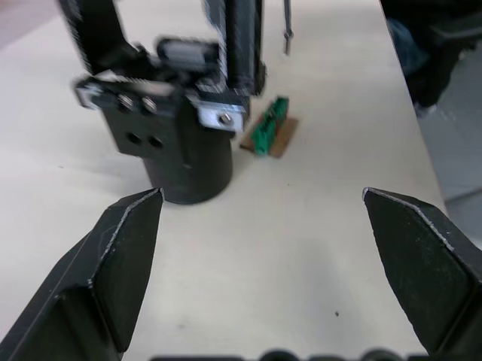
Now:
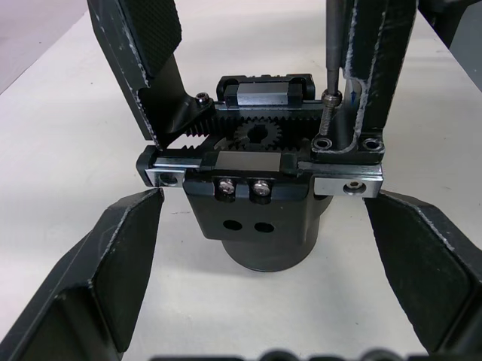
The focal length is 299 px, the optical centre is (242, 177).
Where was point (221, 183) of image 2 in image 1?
[125, 100]
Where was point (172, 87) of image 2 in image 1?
[112, 32]
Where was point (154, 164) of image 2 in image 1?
[85, 85]
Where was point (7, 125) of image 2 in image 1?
[2, 68]
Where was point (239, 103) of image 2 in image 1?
[168, 57]
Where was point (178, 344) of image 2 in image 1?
hidden
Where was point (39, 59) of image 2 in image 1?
[46, 19]
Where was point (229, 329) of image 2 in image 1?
hidden
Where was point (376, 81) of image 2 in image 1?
[227, 32]
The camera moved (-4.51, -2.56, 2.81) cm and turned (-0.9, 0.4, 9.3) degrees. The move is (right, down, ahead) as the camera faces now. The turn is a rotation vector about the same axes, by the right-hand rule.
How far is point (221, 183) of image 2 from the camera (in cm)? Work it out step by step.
Same point in image 1: (125, 100)
Lens distortion: small
With the camera's turn undone = (125, 100) rotated by (0.9, -0.4, -9.3) degrees = (111, 115)
Shift in x = 111 - 221 = -110 px
Pixels from centre = 111 - 242 = -131 px
Depth = (focal length * move right - pixels from centre * move ahead) / shift = (299 * (-4.51) - (-131) * 2.81) / (-110) = (-1348.49 - (-368.11)) / (-110) = -980.38 / (-110) = 8.9 cm
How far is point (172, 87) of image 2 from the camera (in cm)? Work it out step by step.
Same point in image 1: (112, 32)
Lens distortion: small
With the camera's turn undone = (112, 32) rotated by (0.9, -0.4, -9.3) degrees = (86, 49)
Shift in x = 86 - 172 = -86 px
Pixels from centre = 86 - 242 = -156 px
Depth = (focal length * move right - pixels from centre * move ahead) / shift = (299 * (-4.51) - (-156) * 2.81) / (-86) = (-1348.49 - (-438.36)) / (-86) = -910.13 / (-86) = 10.6 cm
